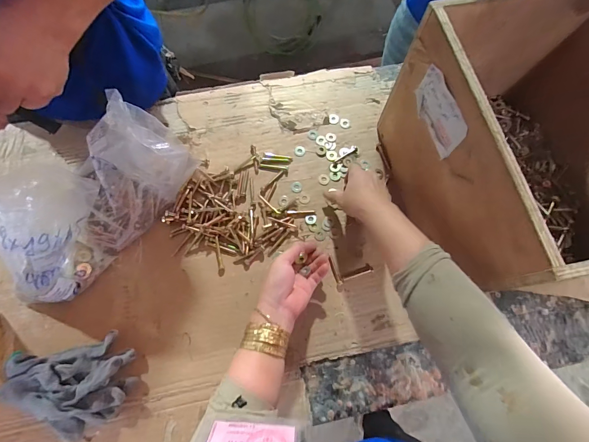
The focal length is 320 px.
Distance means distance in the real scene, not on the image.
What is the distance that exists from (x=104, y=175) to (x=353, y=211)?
339mm

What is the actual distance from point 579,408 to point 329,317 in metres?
0.299

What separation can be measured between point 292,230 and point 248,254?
0.082 m

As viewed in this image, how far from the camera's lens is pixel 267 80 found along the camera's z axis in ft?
2.057

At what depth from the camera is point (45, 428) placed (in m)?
0.427

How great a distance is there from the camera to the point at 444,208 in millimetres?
412

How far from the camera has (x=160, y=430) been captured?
17.13 inches

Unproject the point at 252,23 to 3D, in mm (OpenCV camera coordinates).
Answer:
(-226, -1062, 1712)

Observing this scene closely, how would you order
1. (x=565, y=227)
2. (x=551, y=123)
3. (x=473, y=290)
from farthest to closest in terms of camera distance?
(x=551, y=123), (x=565, y=227), (x=473, y=290)

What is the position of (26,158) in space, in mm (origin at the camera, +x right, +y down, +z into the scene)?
(-484, -113, 575)

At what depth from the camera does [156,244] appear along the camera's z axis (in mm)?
516

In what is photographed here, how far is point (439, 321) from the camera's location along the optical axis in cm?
29.8

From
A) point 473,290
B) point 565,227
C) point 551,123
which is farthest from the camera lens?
point 551,123

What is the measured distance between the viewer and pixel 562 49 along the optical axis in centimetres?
47.8

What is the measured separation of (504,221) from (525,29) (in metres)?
0.302

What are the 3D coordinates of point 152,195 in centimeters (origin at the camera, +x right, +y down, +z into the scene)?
(-23.5, -4.2, 52.7)

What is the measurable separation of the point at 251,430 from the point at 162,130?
16.29 inches

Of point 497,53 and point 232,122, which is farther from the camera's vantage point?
point 232,122

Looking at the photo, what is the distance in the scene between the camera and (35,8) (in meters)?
0.309

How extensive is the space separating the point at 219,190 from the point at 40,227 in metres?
0.247

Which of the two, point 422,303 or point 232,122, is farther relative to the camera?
point 232,122

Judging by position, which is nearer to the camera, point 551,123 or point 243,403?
point 243,403

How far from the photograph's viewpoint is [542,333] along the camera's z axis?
48.0 cm
